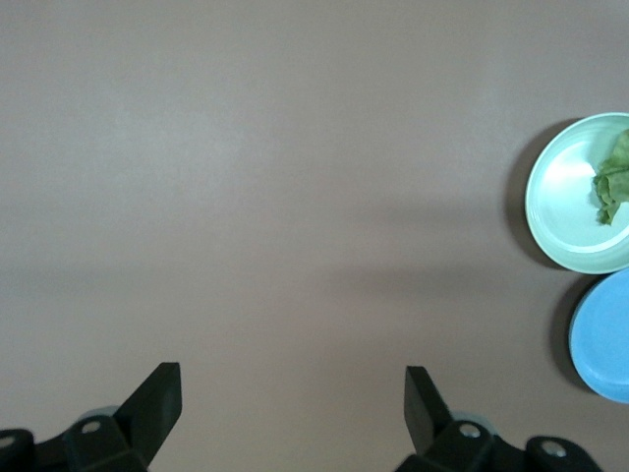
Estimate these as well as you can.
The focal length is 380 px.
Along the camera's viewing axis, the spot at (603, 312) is 0.509 m out.
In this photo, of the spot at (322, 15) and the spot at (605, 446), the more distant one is the spot at (605, 446).
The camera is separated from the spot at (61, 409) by 0.524 m.
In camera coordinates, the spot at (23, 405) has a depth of 0.522 m.
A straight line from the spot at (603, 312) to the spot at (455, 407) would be 0.238 m long.
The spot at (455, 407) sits 0.535 m from the camera.
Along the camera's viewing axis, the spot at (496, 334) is 0.520 m out.
